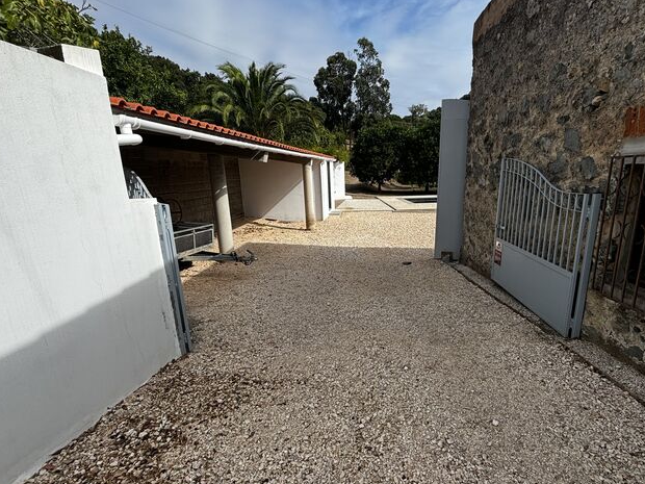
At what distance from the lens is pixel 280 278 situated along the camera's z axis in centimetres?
608

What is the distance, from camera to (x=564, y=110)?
340 cm

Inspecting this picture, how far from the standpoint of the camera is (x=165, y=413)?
268cm

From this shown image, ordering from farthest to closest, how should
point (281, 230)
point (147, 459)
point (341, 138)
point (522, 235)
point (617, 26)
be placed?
point (341, 138) > point (281, 230) > point (522, 235) > point (617, 26) > point (147, 459)

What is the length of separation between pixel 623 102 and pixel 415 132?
66.2ft

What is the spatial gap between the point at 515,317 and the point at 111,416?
419 centimetres

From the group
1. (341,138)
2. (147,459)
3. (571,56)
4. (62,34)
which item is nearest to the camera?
(147,459)

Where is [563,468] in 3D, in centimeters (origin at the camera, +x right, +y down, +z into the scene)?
(147, 139, 182)

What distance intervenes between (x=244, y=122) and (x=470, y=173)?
466 inches

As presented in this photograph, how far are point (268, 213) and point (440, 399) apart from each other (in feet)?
33.4

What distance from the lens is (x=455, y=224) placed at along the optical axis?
21.3 feet

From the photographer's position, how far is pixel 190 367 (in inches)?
130

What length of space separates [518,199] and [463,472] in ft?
11.8

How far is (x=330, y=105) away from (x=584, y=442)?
119ft

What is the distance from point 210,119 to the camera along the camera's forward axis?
54.7 feet

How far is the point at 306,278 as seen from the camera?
19.7 feet

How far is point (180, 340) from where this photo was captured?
3.53 metres

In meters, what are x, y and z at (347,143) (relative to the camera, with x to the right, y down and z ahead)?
(2.84, -10.23, 35.01)

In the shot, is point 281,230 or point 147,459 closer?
point 147,459

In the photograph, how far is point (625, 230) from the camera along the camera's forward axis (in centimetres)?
278

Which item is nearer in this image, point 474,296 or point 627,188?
point 627,188

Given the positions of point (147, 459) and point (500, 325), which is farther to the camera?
point (500, 325)

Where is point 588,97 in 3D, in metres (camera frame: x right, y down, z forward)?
(2.58, -1.40, 3.04)
